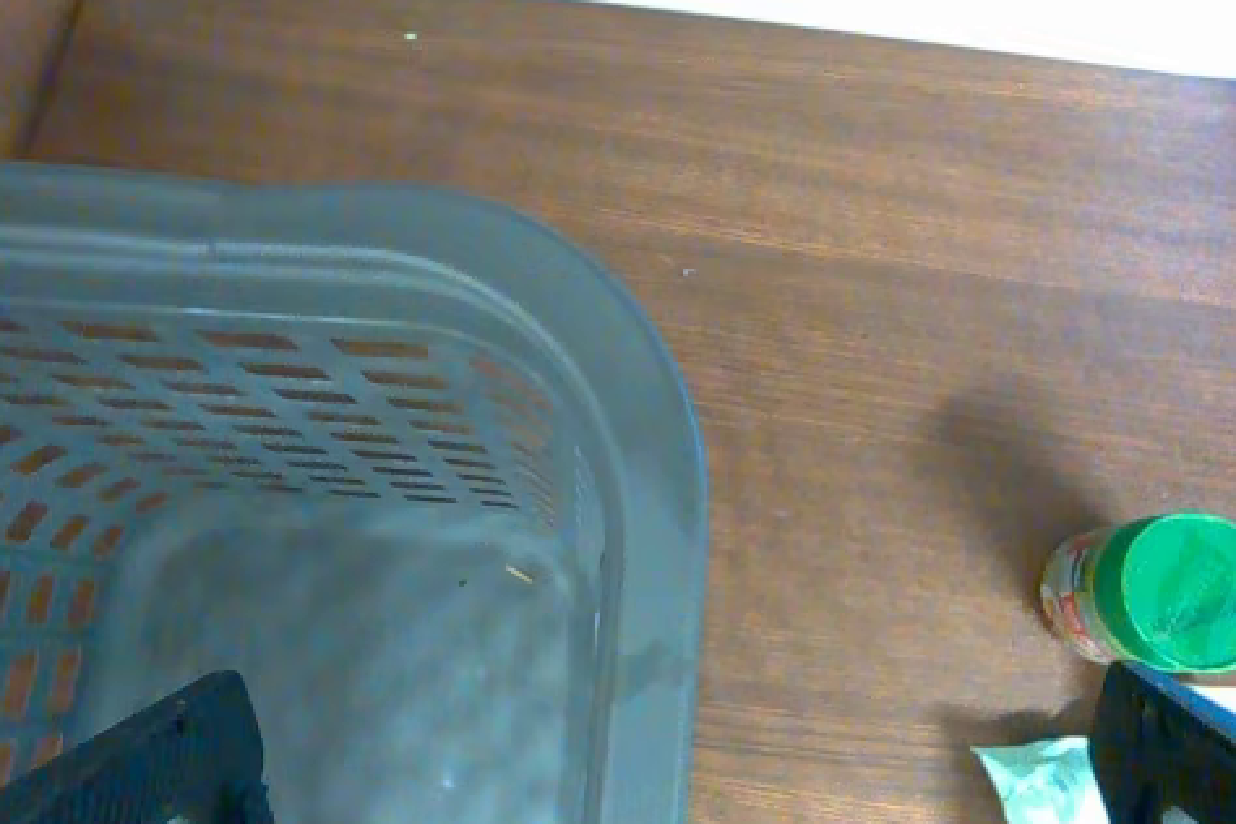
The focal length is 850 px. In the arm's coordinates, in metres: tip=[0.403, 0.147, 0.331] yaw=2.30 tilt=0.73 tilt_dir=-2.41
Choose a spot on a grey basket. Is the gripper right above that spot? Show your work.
Grey basket: at (269, 428)
Where the gripper would land: (676, 690)
Error right in the picture ≈ -0.149 m
Error up in the picture ≈ 0.082 m
Picture right, in the arm's axes = (cos(yaw), sin(yaw)) = (cos(2.30), sin(2.30)) = (-0.666, 0.746)
Picture up, in the arm's axes = (-sin(yaw), cos(yaw)) = (-0.746, -0.666)
Move = error right * picture right + error up * picture up = -0.149 * (-0.666, 0.746) + 0.082 * (-0.746, -0.666) = (0.038, -0.166) m
New position = tip + move = (0.403, 0.147) + (0.038, -0.166) = (0.441, -0.019) m
Length of the move = sqrt(0.038^2 + (-0.166)^2) = 0.170 m
Lined up (within 0.02 m)? 0.170 >= 0.02, so no
